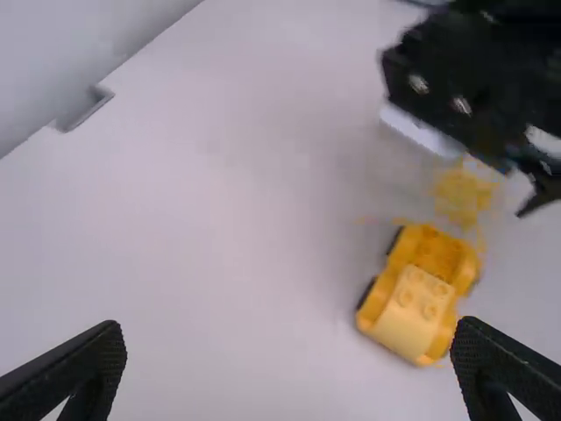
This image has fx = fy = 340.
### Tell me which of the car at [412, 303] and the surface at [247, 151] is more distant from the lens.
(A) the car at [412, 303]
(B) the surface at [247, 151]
(B)

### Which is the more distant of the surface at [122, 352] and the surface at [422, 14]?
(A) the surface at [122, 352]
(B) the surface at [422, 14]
(B)

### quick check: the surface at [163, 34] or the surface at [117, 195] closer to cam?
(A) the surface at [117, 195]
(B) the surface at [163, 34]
(A)

